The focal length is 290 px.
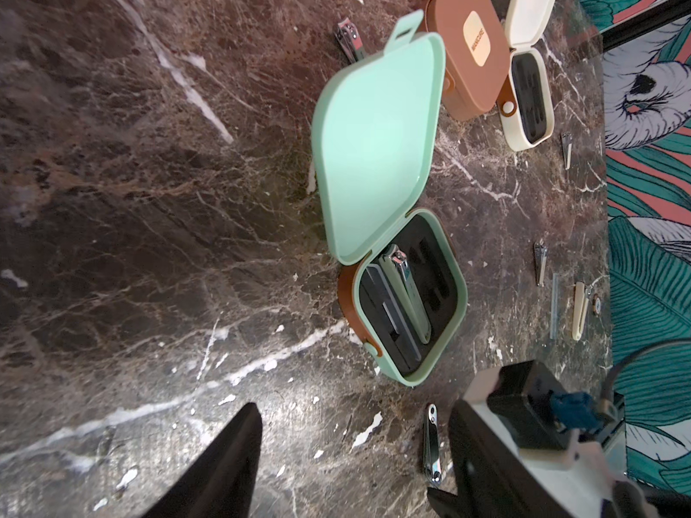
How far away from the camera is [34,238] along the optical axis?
12.4 centimetres

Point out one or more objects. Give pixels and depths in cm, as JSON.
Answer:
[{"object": "silver clipper", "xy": [431, 444], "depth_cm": 26.1}, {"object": "small clipper", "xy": [541, 262], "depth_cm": 38.6}, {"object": "file", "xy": [555, 305], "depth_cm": 42.1}, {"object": "green clipper", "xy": [405, 291], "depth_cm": 22.2}]

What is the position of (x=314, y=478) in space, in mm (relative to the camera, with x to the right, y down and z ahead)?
(-20, 136, 196)

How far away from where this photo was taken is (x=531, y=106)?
0.365 meters

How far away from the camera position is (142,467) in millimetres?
144

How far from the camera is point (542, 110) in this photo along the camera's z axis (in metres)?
0.384

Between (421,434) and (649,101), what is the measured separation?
0.792 metres

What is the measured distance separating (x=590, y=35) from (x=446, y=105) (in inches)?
21.45

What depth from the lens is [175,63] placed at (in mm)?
152

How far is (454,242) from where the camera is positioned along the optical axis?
288mm

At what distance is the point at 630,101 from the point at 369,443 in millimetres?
837

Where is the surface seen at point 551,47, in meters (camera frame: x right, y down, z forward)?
(0.325, -0.311, 0.439)

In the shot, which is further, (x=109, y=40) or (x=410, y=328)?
(x=410, y=328)

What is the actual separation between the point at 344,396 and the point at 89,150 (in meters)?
0.196

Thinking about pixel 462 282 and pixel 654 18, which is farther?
pixel 654 18

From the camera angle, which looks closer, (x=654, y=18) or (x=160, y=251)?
(x=160, y=251)

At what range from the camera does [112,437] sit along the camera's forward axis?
138 mm

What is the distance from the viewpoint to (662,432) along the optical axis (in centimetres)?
57.9
